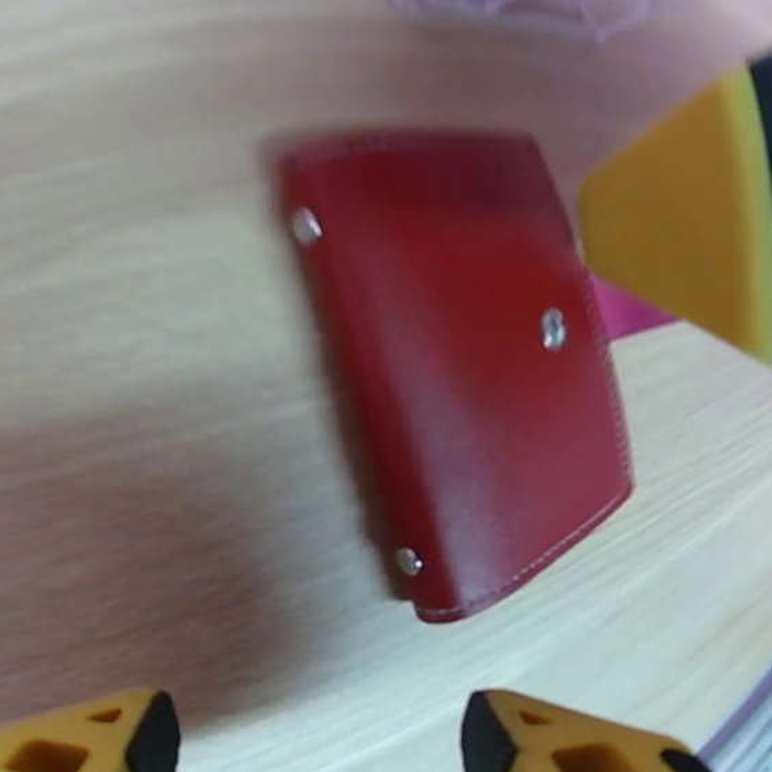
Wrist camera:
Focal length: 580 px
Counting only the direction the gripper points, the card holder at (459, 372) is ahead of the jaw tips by 53 millimeters.
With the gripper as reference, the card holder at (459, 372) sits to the right.
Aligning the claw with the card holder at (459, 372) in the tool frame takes 29 millimeters right and 41 millimeters up.
